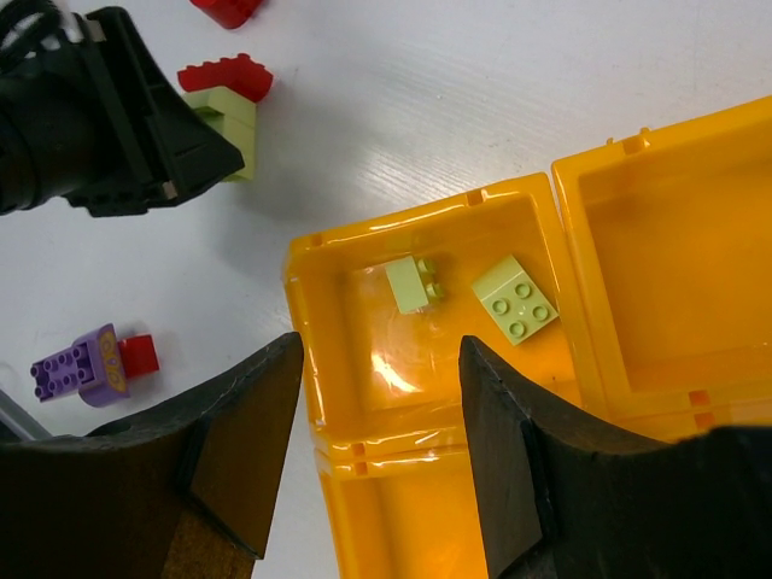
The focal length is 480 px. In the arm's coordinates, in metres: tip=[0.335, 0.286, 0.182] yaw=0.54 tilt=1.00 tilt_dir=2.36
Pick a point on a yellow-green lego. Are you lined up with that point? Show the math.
Yellow-green lego: at (508, 292)
Spot straight below the gripper: (481, 333)
Error right in the picture ≈ 0.021 m
Error up in the picture ≈ 0.025 m
Picture right, in the arm's axes = (cos(yaw), sin(yaw)) = (cos(0.54), sin(0.54)) = (0.858, 0.514)
Picture up, in the arm's axes = (-sin(yaw), cos(yaw)) = (-0.514, 0.858)
Move = error right × picture right + error up × picture up = 0.021 × (0.858, 0.514) + 0.025 × (-0.514, 0.858) = (0.005, 0.032) m
Target = tip + move = (0.335, 0.286) + (0.005, 0.032) = (0.340, 0.318) m
Distance to move = √(0.005² + 0.032²) = 0.032 m
Lined up (within 0.02 m)? 0.032 ≥ 0.02, so no
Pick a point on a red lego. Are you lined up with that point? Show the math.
Red lego: at (243, 75)
Spot straight below the gripper: (481, 333)
Error right in the picture ≈ -0.158 m
Error up in the picture ≈ 0.181 m
Picture right, in the arm's axes = (cos(yaw), sin(yaw)) = (cos(0.54), sin(0.54)) = (0.858, 0.514)
Picture up, in the arm's axes = (-sin(yaw), cos(yaw)) = (-0.514, 0.858)
Move = error right × picture right + error up × picture up = -0.158 × (0.858, 0.514) + 0.181 × (-0.514, 0.858) = (-0.229, 0.074) m
Target = tip + move = (0.335, 0.286) + (-0.229, 0.074) = (0.106, 0.360) m
Distance to move = √((-0.229)² + 0.074²) = 0.241 m
Lined up (within 0.02 m)? 0.241 ≥ 0.02, so no
